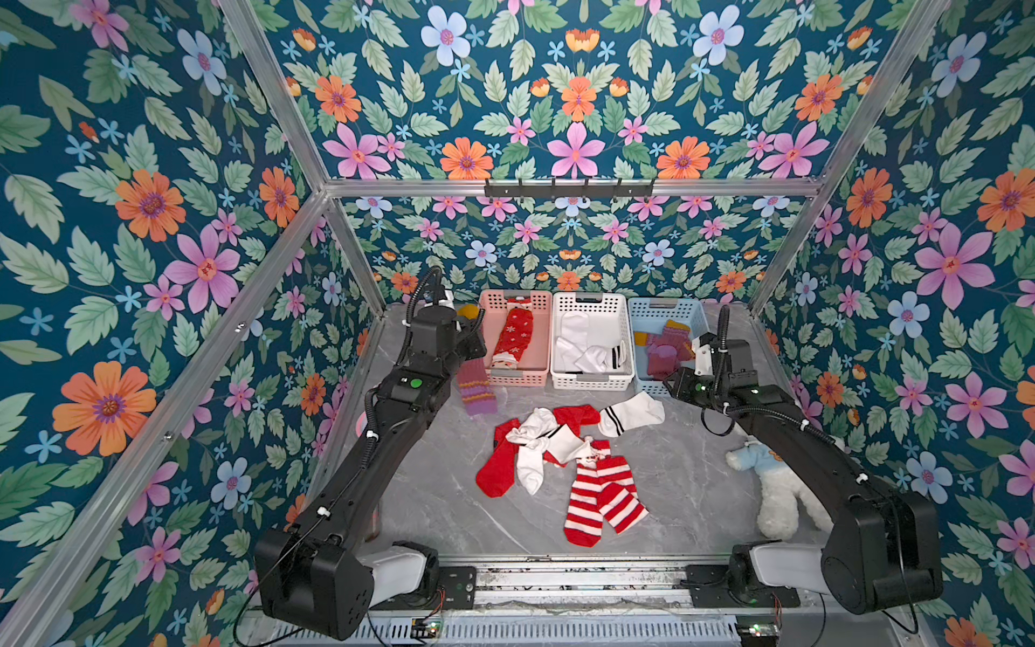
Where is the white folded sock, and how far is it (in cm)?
(642, 410), 99.1 cm
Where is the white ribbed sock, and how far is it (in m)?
(540, 434), 0.921 m
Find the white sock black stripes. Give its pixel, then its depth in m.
(618, 352), 1.077 m
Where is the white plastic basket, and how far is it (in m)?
(590, 349), 1.103 m
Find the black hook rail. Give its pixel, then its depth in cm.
(585, 190), 93.2 cm
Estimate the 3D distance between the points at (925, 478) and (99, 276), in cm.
132.5
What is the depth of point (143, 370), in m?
0.552
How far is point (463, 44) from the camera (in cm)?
73.5
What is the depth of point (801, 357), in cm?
106.0
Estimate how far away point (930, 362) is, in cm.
70.9
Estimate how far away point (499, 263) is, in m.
1.143
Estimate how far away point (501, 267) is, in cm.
115.6
